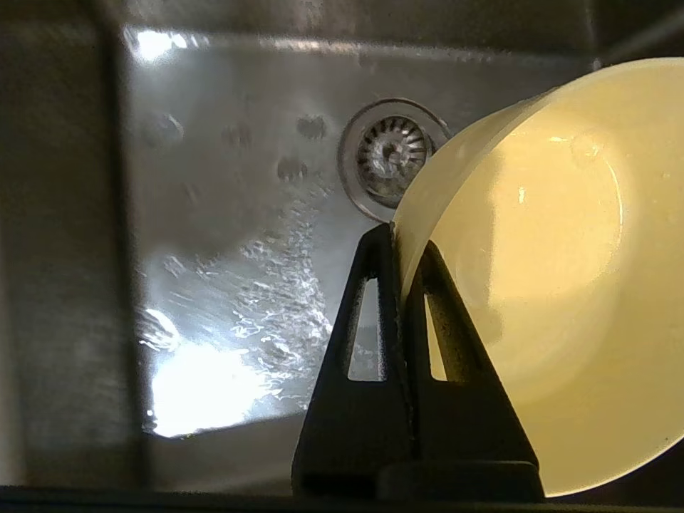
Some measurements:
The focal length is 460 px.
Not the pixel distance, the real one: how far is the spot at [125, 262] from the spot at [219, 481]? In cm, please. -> 19.0 centimetres
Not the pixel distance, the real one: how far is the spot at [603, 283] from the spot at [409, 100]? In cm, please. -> 29.5 centimetres
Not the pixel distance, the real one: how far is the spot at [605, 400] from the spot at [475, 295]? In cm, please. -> 5.6 centimetres
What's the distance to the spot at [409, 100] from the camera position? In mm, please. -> 423 millimetres
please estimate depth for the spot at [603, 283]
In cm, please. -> 17.4 centimetres
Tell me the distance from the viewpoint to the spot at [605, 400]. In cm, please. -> 15.6 centimetres
